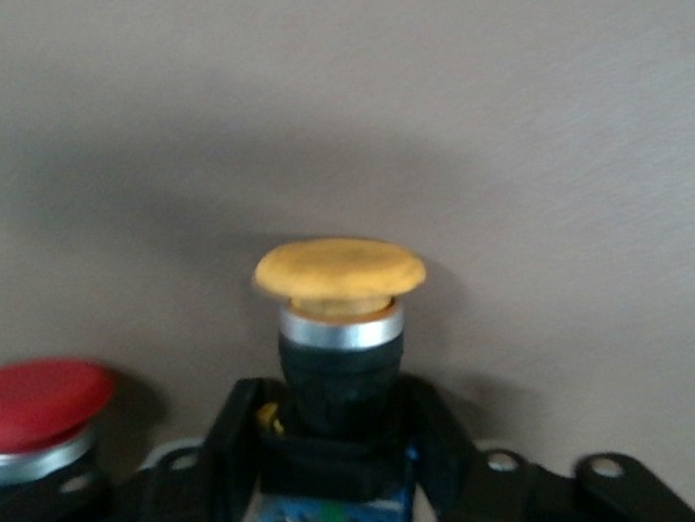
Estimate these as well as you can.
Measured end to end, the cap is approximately 4.1 cm.
